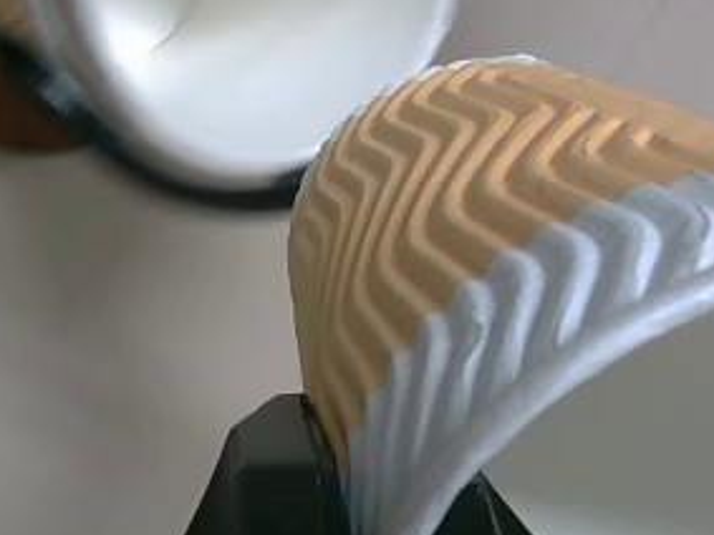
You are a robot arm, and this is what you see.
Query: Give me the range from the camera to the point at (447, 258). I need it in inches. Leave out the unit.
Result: 3.1
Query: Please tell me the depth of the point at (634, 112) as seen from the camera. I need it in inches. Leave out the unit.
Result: 3.6
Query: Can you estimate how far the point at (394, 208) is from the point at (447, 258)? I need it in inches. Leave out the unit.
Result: 0.6
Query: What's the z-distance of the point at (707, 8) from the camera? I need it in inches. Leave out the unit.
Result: 17.1
